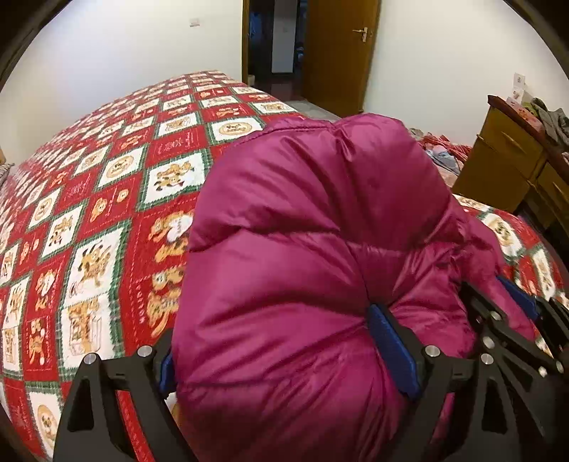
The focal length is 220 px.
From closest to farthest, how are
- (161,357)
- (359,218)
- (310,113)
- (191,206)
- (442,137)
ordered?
(161,357)
(359,218)
(191,206)
(442,137)
(310,113)

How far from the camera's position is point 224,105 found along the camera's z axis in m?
0.377

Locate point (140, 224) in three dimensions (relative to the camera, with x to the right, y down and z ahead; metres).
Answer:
(-0.144, -0.020, 0.180)

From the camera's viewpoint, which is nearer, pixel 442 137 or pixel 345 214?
pixel 345 214

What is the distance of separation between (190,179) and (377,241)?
0.686 ft

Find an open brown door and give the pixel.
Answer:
(338, 53)

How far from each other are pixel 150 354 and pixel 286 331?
5.3 centimetres

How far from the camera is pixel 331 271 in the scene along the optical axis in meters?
0.079

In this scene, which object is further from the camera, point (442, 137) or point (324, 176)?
point (442, 137)

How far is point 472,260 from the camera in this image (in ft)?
0.312

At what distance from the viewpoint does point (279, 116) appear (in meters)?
0.341

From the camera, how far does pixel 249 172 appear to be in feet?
0.259

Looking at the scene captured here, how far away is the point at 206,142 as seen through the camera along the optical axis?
0.272m

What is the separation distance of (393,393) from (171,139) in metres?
0.391

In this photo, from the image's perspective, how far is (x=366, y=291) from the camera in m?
0.090

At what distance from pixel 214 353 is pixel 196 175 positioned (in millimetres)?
214

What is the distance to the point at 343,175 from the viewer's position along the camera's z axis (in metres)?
0.080

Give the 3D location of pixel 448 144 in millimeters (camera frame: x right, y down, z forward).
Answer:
(1052, -649, 1020)
